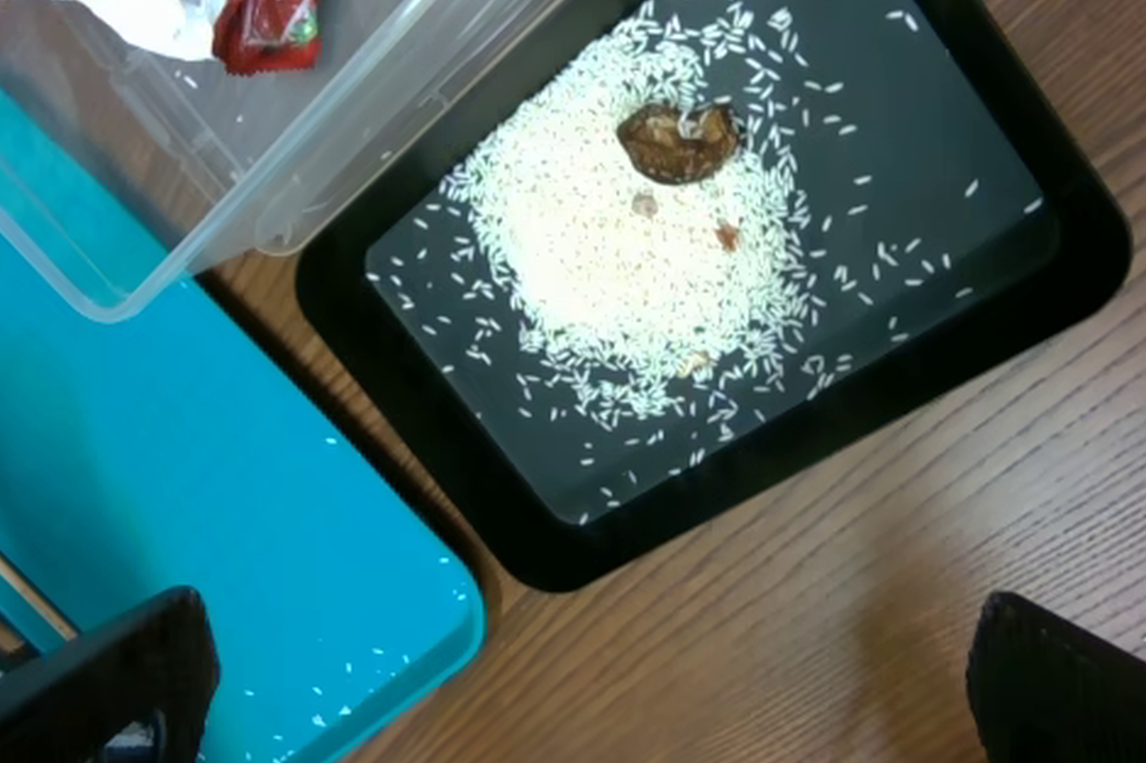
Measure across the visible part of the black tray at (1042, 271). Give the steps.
Actual size ≈ 28.4 cm
Edge pixels: (401, 433), (998, 32)
Apparent size = √((998 − 401)² + (433 − 32)²) = 719 px
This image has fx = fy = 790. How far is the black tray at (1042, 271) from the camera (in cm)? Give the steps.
Depth = focal length × actual size / apparent size = 790 × 28.4 / 719 = 31.2 cm
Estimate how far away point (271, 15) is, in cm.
31.2
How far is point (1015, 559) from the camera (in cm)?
32.8
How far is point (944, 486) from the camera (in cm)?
32.7
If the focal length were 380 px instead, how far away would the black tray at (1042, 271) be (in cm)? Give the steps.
Depth = focal length × actual size / apparent size = 380 × 28.4 / 719 = 15.0 cm
